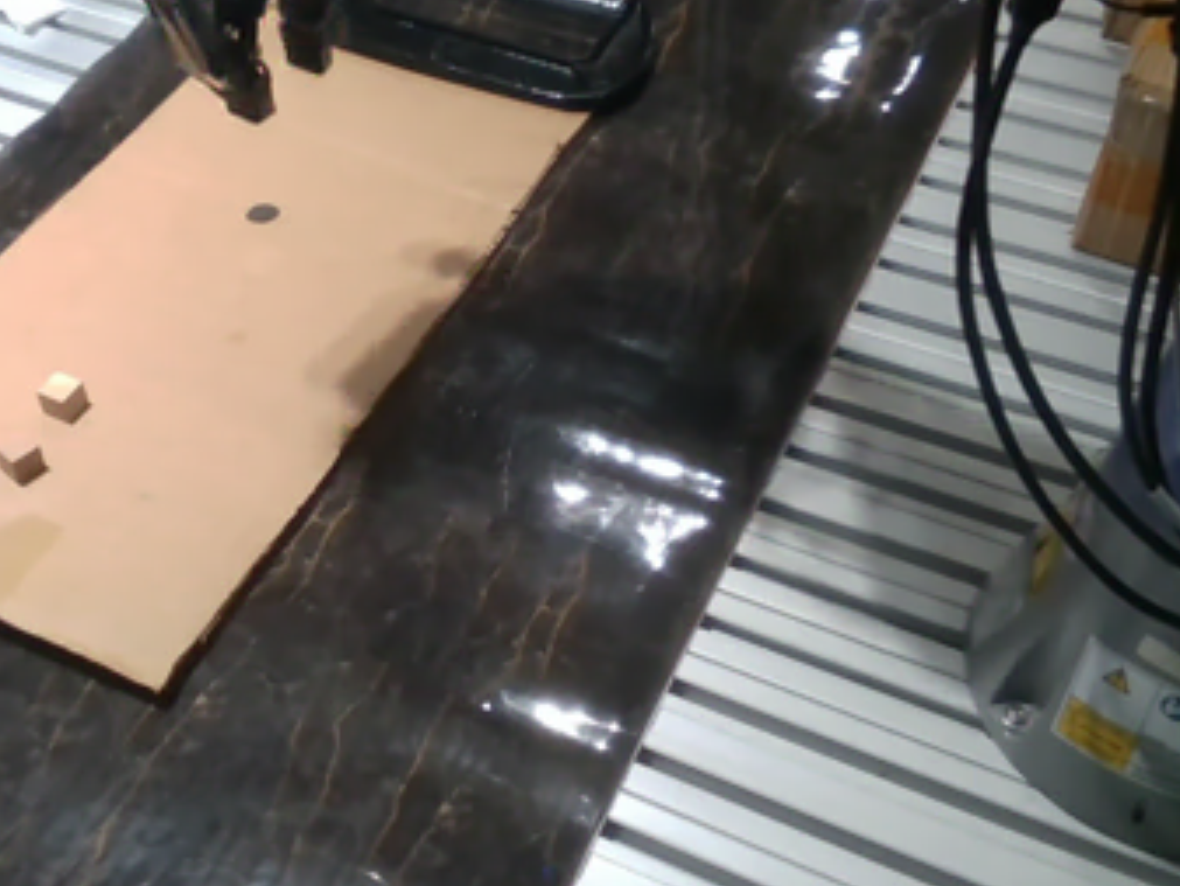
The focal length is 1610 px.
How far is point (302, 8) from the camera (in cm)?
83.6
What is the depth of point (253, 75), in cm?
80.7
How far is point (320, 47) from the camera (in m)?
0.85
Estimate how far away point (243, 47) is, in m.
0.79
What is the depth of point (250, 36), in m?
0.79
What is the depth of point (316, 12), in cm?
83.3
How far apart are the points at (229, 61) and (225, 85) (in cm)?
2.0
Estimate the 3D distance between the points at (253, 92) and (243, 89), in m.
0.005
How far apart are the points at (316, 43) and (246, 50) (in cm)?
6.4
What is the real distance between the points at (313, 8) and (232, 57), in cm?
6.3
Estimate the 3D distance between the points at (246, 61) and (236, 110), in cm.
3.2
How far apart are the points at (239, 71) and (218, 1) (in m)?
0.04
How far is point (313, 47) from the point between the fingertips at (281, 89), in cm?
2.8
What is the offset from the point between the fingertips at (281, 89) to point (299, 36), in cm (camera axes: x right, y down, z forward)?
0.9, -2.8, 0.3
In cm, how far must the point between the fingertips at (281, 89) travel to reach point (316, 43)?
3.0
